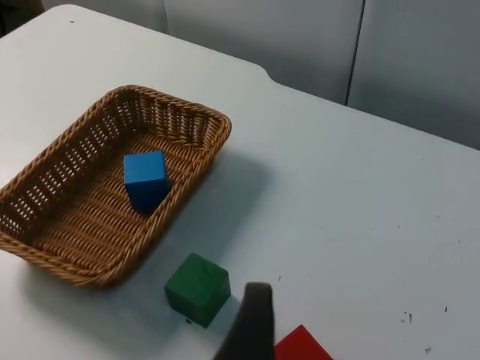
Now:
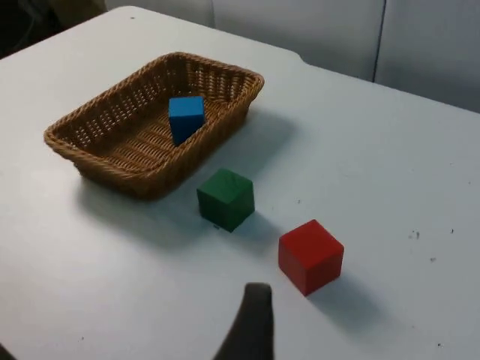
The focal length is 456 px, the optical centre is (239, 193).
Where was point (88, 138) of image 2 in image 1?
[30, 209]
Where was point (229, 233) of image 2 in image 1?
[204, 329]
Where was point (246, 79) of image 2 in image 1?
[210, 120]
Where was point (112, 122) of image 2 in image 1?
[58, 183]
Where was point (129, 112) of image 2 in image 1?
[76, 167]
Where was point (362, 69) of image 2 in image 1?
[335, 83]
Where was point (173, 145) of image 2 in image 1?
[132, 211]
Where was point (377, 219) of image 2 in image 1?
[366, 298]
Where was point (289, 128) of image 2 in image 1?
[261, 174]
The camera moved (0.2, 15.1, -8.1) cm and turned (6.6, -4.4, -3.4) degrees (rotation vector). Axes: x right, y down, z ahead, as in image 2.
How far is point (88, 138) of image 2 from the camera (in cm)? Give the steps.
Same point in image 1: (30, 209)
Lens distortion: small
Corrected for the turn = (30, 209) rotated by (-6.6, 4.4, 3.4) degrees = (67, 249)
Disparity in y = 249 - 138 = 111 px
Pixels from centre = 249 - 193 = 56 px
Depth = (focal length * move down - pixels from centre * move ahead) / disparity = (456 * 15.1 - 56 * (-8.1)) / 111 = (6885.6 - (-453.6)) / 111 = 7339.2 / 111 = 66.1 cm
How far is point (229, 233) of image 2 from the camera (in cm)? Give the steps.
Same point in image 1: (204, 329)
Lens distortion: small
Corrected for the turn = (204, 329) rotated by (-6.6, 4.4, 3.4) degrees = (228, 386)
Disparity in y = 386 - 233 = 153 px
Pixels from centre = 386 - 193 = 193 px
Depth = (focal length * move down - pixels from centre * move ahead) / disparity = (456 * 15.1 - 193 * (-8.1)) / 153 = (6885.6 - (-1563.3)) / 153 = 8448.9 / 153 = 55.2 cm
